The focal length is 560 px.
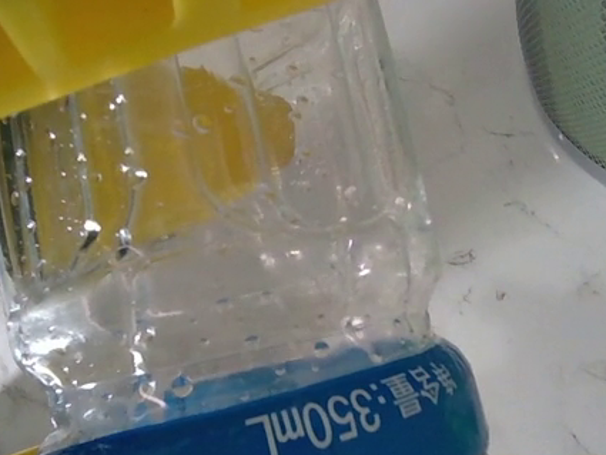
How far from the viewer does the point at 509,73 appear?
0.312 m

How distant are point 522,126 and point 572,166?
0.111 ft

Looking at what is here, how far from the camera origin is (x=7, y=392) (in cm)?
35.9

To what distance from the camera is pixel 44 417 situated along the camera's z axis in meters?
0.339

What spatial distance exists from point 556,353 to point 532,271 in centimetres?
4.0

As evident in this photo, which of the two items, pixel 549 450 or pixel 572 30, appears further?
pixel 549 450

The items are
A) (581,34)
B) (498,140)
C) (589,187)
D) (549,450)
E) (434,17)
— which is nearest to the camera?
(581,34)

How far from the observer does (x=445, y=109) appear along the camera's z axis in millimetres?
318

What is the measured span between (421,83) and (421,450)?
296mm

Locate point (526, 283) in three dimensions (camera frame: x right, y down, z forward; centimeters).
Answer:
(10.7, 2.7, 26.9)

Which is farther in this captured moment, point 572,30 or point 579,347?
point 579,347

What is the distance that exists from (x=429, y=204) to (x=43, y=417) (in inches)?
10.54

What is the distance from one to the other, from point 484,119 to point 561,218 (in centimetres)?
6.9

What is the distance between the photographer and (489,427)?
251 mm

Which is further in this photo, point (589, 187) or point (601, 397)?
point (589, 187)

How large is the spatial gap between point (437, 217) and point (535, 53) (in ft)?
0.292

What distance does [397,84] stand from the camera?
1.099 feet

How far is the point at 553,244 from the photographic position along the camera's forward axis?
27.1 cm

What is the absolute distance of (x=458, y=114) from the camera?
12.37 inches

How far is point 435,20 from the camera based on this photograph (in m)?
0.342

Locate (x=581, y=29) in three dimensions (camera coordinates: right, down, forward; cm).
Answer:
(9.3, -6.6, 19.3)

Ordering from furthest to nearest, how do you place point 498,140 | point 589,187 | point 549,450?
1. point 498,140
2. point 589,187
3. point 549,450

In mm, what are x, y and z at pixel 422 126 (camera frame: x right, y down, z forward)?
(67, -56, 320)
